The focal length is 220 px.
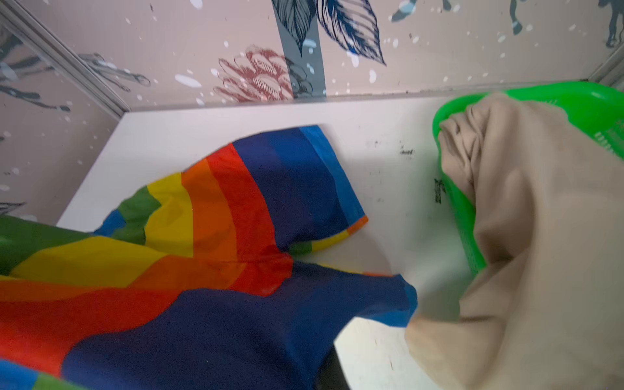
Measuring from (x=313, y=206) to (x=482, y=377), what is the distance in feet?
0.915

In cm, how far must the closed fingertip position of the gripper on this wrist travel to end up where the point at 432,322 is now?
20.3

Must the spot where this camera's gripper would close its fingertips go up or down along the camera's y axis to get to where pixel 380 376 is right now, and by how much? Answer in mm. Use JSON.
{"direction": "down", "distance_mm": 181}

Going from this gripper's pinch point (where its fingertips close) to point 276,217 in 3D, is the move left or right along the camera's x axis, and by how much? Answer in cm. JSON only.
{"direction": "left", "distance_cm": 6.2}

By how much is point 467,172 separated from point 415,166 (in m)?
0.159

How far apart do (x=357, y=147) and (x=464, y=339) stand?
1.112 feet

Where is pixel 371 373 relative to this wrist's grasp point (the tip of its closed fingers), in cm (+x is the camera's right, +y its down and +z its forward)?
(8.3, 18.0, 20.2)

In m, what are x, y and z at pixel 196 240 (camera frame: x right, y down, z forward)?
(-0.202, 0.081, 0.387)

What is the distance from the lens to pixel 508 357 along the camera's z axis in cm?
18.1

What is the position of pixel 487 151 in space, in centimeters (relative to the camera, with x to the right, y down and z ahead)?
(19.2, -4.1, 23.7)

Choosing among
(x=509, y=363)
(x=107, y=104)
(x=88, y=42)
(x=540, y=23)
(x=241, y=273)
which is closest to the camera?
(x=509, y=363)

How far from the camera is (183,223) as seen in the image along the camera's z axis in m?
0.408

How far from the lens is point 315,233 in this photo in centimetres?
37.7

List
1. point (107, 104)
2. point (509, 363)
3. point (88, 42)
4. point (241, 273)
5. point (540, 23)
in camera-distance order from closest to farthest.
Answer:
point (509, 363) → point (241, 273) → point (540, 23) → point (88, 42) → point (107, 104)

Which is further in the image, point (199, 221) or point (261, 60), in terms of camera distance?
point (261, 60)

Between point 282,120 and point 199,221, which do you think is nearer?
point 199,221

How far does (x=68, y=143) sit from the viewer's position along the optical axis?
0.571 m

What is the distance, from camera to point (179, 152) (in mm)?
539

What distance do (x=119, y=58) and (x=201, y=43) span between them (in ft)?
0.766

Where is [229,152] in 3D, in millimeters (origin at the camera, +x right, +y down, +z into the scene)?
(-177, -79, 477)

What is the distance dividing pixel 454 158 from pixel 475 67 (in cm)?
33.8

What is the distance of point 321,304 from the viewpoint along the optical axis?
4.29 inches

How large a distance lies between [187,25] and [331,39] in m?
0.313

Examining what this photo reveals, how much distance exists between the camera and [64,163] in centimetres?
56.5

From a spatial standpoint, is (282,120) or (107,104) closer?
(282,120)

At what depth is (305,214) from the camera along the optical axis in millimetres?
388

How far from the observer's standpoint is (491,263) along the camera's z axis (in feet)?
0.782
